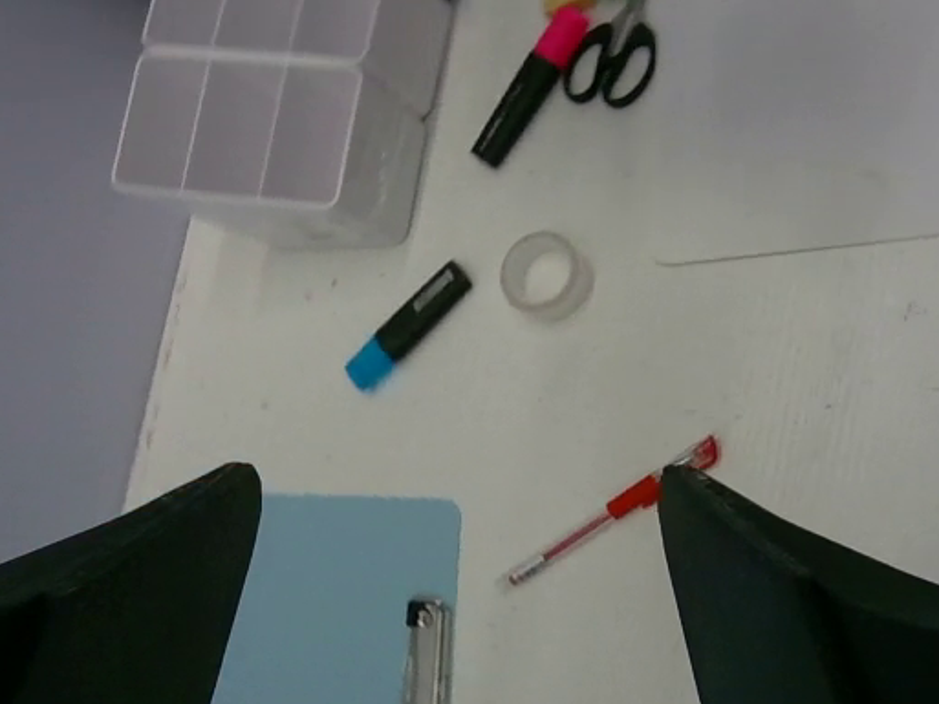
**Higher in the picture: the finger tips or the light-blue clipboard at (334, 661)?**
In the picture, the finger tips appear higher than the light-blue clipboard at (334, 661).

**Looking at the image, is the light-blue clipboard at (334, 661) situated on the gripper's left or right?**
Left!

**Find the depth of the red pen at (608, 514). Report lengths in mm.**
Depth: 377 mm.

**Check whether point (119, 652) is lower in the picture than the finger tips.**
Yes.

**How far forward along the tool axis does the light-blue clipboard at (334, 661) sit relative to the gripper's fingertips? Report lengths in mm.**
Looks like 83 mm.

